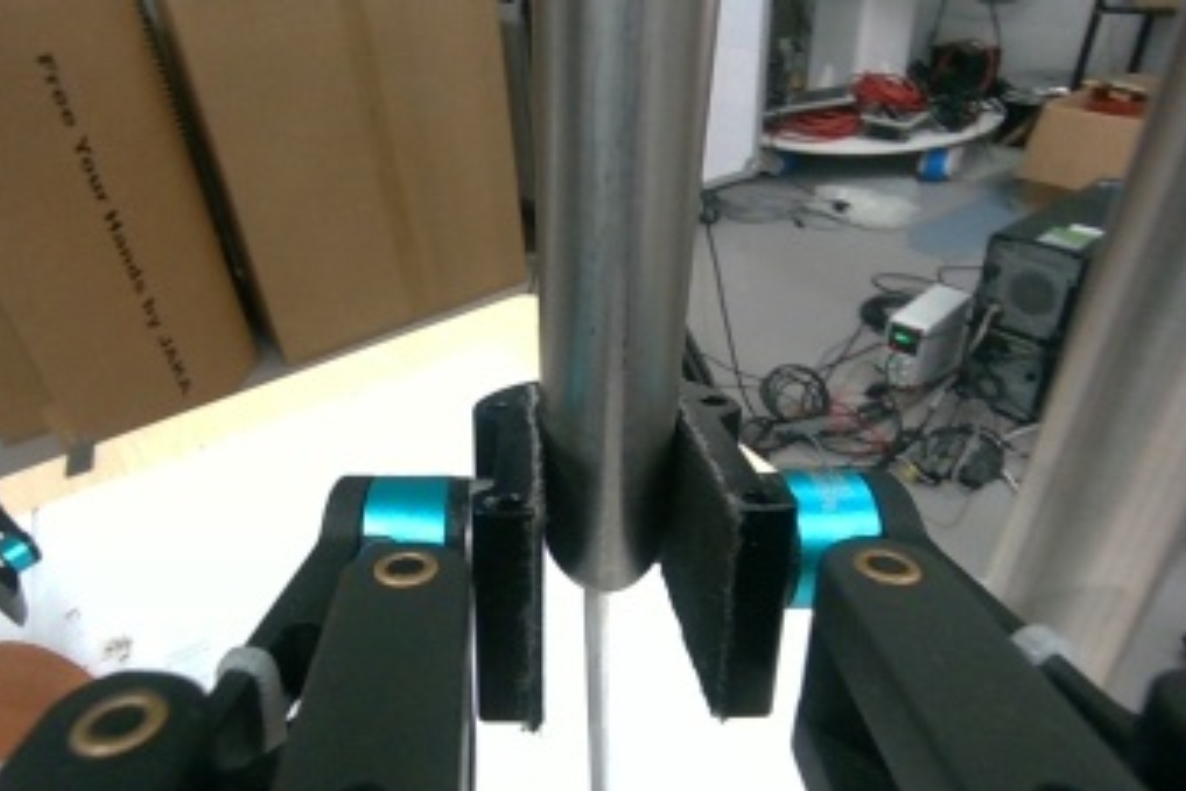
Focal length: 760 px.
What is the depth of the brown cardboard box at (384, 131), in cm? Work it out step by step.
Actual size ≈ 73.5 cm
Edges: (225, 184), (504, 92)
Size in the image = √((504 - 225)² + (184 - 92)²) = 294 px
Depth = focal length × actual size / size in the image = 760 × 73.5 / 294 = 190.0 cm
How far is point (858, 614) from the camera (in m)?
0.064
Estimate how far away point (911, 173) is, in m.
2.614
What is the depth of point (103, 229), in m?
1.443
